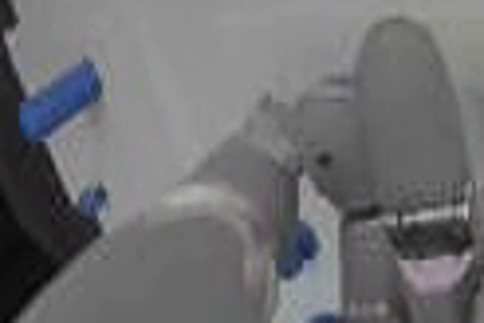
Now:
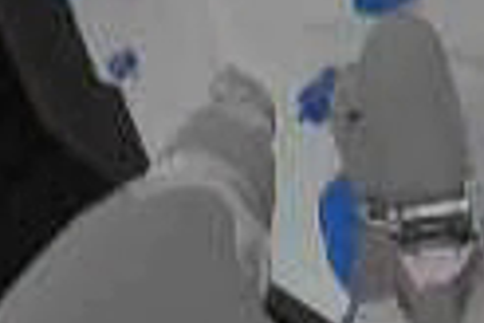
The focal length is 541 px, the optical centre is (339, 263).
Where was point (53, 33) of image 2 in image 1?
[27, 156]
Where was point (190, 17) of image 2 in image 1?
[158, 166]
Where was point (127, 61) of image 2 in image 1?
[98, 195]
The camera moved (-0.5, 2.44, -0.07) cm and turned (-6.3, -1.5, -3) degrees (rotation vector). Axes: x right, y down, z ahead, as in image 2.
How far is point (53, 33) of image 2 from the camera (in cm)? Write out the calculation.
Match in image 1: (27, 156)
Lens distortion: too large to triangulate
Depth ≈ 38.5 cm
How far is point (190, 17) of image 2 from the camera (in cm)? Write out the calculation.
Match in image 1: (158, 166)
Lens distortion: too large to triangulate
Depth ≈ 22.5 cm
